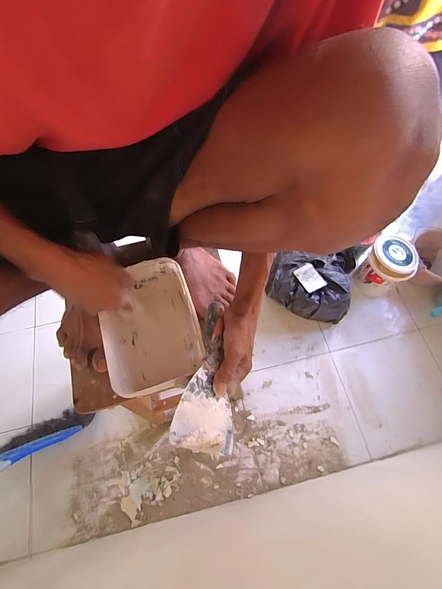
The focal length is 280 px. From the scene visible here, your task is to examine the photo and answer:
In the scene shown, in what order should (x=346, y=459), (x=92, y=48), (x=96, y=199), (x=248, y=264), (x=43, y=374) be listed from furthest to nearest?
(x=43, y=374) → (x=346, y=459) → (x=248, y=264) → (x=96, y=199) → (x=92, y=48)

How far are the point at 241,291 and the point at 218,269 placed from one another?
139 millimetres

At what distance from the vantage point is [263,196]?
20.2 centimetres

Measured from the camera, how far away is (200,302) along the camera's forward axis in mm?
487

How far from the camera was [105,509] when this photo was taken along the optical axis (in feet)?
3.28

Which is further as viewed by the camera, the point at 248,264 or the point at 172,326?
the point at 172,326

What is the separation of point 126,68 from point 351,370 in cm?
121.5

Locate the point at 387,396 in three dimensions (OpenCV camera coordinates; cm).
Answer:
(64.6, 39.5, 110.0)

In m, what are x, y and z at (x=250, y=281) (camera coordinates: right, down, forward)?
(0.040, -0.018, 0.389)

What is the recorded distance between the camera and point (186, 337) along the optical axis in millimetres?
494

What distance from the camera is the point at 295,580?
84.2 cm

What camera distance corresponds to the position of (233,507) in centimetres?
100.8

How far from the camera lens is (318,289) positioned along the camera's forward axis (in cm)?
107.8

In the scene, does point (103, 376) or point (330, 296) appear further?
point (330, 296)

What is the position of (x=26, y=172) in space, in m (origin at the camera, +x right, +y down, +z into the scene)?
(-0.190, -0.119, 0.277)

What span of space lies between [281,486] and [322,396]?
354 mm

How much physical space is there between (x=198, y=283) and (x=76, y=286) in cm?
22.3

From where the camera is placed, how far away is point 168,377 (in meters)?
0.47

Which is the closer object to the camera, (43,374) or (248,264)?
(248,264)

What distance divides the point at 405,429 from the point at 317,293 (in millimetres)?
606

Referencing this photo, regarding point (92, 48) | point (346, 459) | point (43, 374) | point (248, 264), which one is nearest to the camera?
point (92, 48)

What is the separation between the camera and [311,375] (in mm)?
1142

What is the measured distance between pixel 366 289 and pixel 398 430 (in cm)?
56.3
